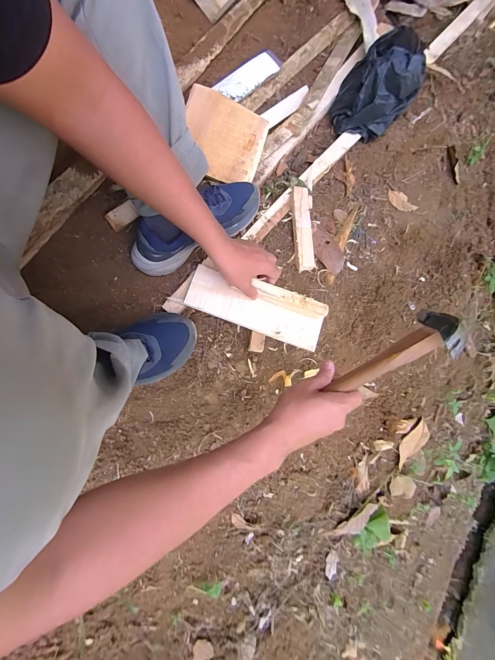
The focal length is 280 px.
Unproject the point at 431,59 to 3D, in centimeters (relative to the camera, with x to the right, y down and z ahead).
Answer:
(49.0, -73.3, 70.8)

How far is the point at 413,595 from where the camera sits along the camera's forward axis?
2.081m

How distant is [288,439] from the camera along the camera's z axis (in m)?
0.360

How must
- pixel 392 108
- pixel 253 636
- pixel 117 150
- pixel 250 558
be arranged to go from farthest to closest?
pixel 253 636 > pixel 250 558 > pixel 392 108 > pixel 117 150

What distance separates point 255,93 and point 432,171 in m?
0.480

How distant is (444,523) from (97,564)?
2.687 m

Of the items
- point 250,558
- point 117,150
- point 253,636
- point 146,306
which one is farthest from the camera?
point 253,636

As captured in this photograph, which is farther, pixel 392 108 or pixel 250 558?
pixel 250 558

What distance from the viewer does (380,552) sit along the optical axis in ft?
4.009

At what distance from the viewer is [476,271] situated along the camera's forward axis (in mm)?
735

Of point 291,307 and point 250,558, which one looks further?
point 250,558

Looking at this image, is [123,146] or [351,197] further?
[351,197]

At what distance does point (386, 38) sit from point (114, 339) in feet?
2.828

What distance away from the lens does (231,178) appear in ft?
1.971

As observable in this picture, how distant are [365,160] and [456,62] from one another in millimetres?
418

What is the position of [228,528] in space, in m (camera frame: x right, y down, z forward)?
(-0.047, 0.406, 0.649)

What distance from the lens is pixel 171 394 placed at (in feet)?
1.782

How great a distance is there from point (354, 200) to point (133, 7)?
0.545 metres

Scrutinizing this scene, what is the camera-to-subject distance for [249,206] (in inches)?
22.46

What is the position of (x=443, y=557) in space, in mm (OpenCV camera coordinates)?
(1307, 1505, 2236)

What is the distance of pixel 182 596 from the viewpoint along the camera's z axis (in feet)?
2.039

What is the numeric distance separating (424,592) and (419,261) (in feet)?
8.055

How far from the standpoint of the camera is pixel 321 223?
64.3cm
